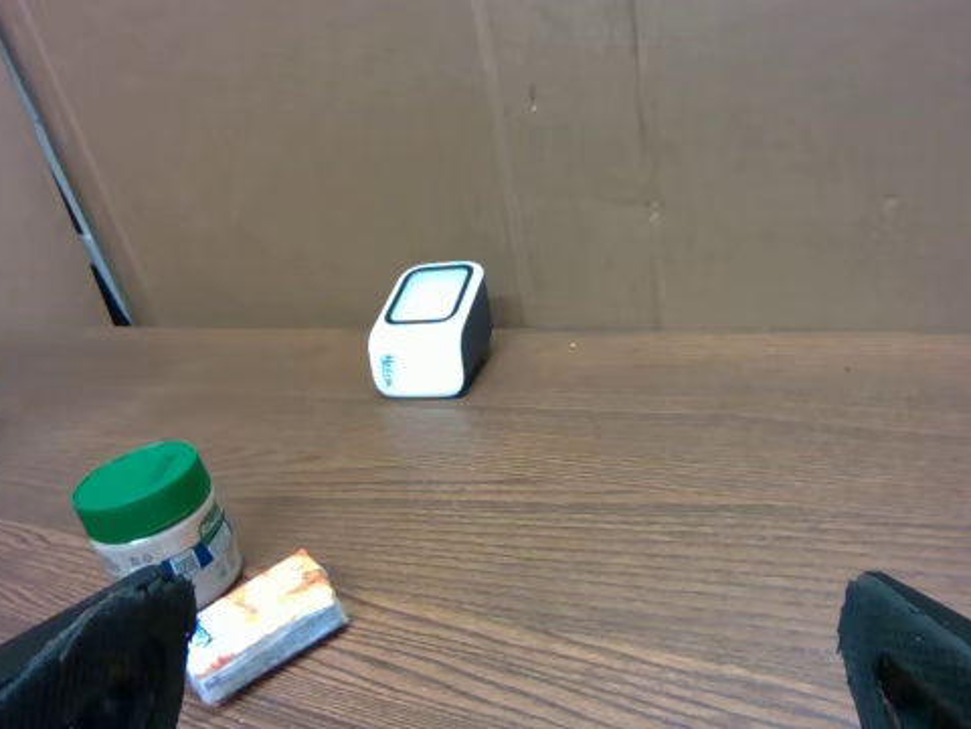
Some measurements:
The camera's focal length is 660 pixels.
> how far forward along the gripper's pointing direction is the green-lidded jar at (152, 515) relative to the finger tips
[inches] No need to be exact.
8
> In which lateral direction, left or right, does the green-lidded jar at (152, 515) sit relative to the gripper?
left
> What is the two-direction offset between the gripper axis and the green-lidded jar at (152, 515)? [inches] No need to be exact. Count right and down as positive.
(-8, 6)
